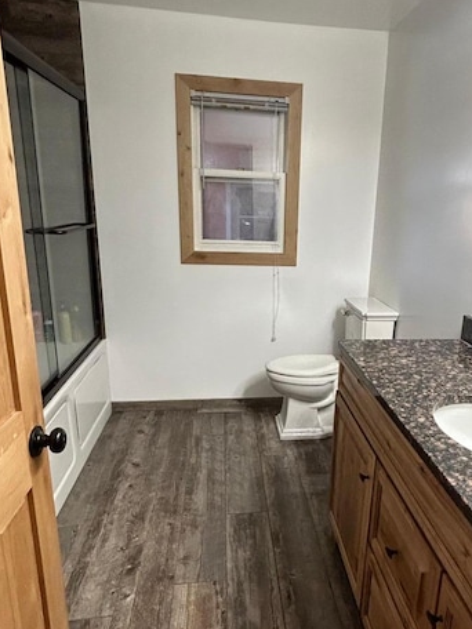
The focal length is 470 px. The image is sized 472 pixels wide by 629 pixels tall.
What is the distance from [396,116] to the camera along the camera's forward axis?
107 inches

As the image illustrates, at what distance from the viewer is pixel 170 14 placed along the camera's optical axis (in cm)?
281

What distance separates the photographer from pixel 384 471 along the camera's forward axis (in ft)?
4.20

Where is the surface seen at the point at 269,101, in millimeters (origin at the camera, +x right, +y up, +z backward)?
(236, 1308, -2972)

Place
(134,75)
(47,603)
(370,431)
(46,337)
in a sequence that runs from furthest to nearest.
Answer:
(134,75)
(46,337)
(370,431)
(47,603)

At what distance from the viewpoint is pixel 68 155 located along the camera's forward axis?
113 inches

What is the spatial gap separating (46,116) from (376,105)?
189 cm

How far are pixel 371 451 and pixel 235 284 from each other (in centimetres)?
193

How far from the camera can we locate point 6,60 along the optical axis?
207cm

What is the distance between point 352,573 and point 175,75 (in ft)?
9.01

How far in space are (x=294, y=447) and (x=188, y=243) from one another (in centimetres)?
144

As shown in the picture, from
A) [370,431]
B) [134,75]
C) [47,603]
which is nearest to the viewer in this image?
[47,603]

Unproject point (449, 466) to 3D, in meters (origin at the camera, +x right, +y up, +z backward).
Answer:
(0.46, -0.33, -0.93)

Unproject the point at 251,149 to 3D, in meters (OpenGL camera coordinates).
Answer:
(0.13, 1.04, -3.05)

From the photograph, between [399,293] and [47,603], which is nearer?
[47,603]

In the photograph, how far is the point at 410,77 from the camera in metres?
2.52

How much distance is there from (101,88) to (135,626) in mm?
2712

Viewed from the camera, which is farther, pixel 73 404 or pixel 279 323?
pixel 279 323

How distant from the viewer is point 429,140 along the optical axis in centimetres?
227

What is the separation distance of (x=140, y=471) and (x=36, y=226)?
1326 millimetres

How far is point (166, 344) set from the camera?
327 cm

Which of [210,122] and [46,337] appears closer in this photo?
[46,337]

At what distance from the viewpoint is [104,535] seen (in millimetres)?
2097
